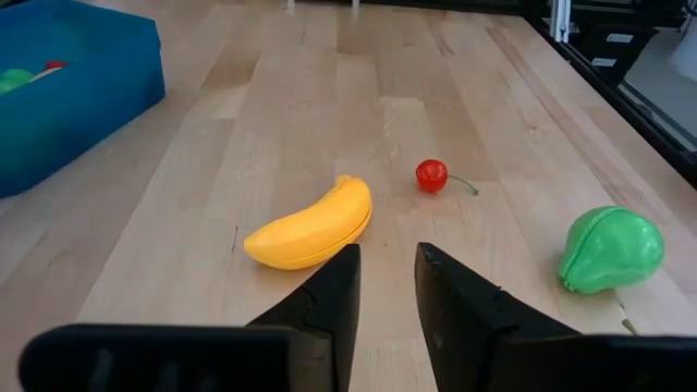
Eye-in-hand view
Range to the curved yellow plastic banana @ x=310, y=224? 21.1 centimeters.
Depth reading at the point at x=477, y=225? 26.4 centimeters.
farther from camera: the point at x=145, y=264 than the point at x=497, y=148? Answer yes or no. No.
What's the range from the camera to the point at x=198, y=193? 26.2 centimeters.
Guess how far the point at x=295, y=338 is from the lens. 3.5 centimeters.
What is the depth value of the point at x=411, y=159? 31.2 centimeters.
